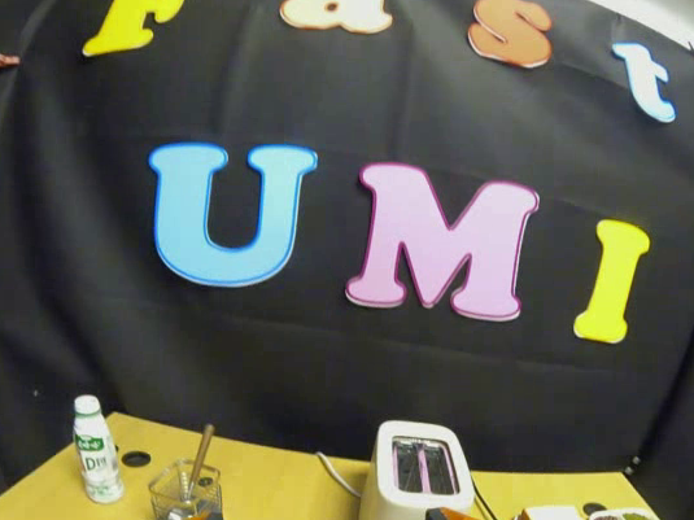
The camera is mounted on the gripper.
1. Assess if the stick at (203, 448) is at a larger distance from the camera than the white toaster at (414, 490). True or false?
True.
2. Which is closer to where the photo was taken from, the small white bottle at (95, 466) or point (117, 265)? Use a full sentence.
Comparing the small white bottle at (95, 466) and point (117, 265), the smaller distance from the camera belongs to the small white bottle at (95, 466).
3. The small white bottle at (95, 466) to the stick at (203, 448), how far (centimeters)? Use a full sentence.
The straight-line distance between the small white bottle at (95, 466) and the stick at (203, 448) is 17.6 cm.
4. What's the depth to point (13, 213) (centimeters)? Use a full sentence.
From the viewpoint of this photo, point (13, 213) is 76.5 cm away.
